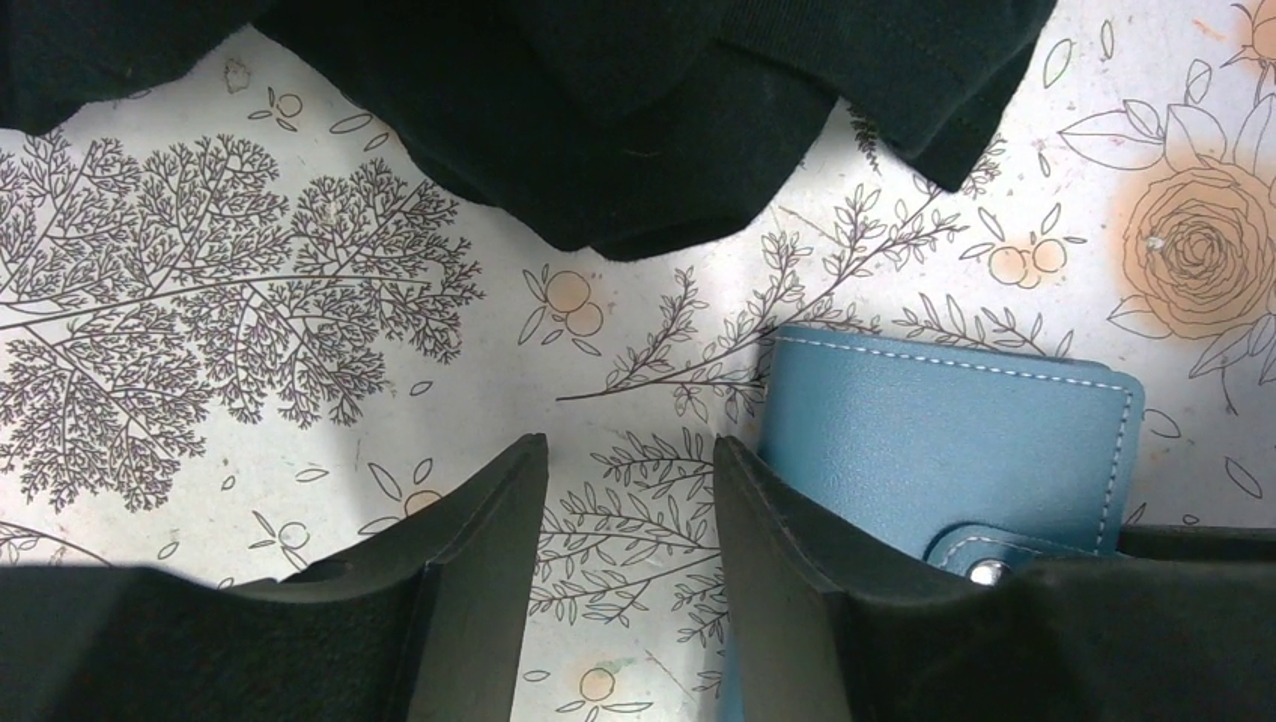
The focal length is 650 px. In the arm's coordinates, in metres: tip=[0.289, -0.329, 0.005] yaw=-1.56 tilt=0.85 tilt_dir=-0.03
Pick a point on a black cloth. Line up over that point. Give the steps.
Black cloth: pixel (617, 116)
Spot straight below the gripper: (631, 446)
Error right in the picture: about -0.004 m
Error up in the picture: about 0.054 m
Picture right, in the arm's axes = (cos(yaw), sin(yaw)) = (cos(-1.56), sin(-1.56)) = (0.011, -1.000)
Picture up, in the arm's axes = (-sin(yaw), cos(yaw)) = (1.000, 0.011)
Move = error right * picture right + error up * picture up = -0.004 * (0.011, -1.000) + 0.054 * (1.000, 0.011) = (0.054, 0.005) m
Goal = tip + move = (0.289, -0.329) + (0.054, 0.005) = (0.343, -0.324) m
Distance to move = sqrt(0.054^2 + 0.005^2) = 0.054 m
Lined up already (within 0.02 m)? 0.054 >= 0.02, so no
